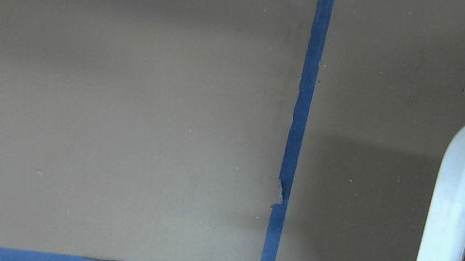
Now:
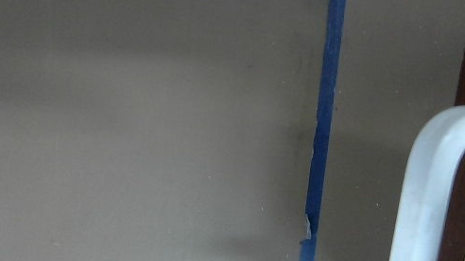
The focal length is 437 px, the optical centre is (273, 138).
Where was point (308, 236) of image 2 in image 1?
[279, 202]
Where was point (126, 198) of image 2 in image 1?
[109, 139]
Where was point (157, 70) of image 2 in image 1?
[151, 22]
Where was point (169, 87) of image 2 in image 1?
[161, 40]
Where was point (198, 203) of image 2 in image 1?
[177, 154]
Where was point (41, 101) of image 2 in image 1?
[40, 37]
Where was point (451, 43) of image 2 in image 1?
[439, 33]
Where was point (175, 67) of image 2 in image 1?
[168, 21]
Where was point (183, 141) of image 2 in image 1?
[169, 93]
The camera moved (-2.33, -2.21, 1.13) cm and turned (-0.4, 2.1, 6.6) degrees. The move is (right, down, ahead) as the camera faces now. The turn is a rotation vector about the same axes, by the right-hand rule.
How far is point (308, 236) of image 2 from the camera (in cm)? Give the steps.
Match in image 1: (279, 202)
Lens distortion: small
With the camera's turn undone = (279, 202) rotated by (0.4, -2.1, -6.6) degrees = (270, 199)
Shift in x = 270 - 308 = -38 px
Pixels from centre = 270 - 273 = -3 px
Depth = (focal length * move right - pixels from centre * move ahead) / shift = (437 * (-2.33) - (-3) * 1.13) / (-38) = (-1018.21 - (-3.39)) / (-38) = -1014.82 / (-38) = 26.7 cm
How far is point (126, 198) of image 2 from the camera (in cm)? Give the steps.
Match in image 1: (109, 139)
Lens distortion: small
With the camera's turn undone = (109, 139) rotated by (0.4, -2.1, -6.6) degrees = (92, 156)
Shift in y = 156 - 198 = -42 px
Pixels from centre = 156 - 138 = 18 px
Depth = (focal length * move down - pixels from centre * move ahead) / shift = (437 * (-2.21) - 18 * 1.13) / (-42) = (-965.77 - 20.34) / (-42) = -986.11 / (-42) = 23.5 cm
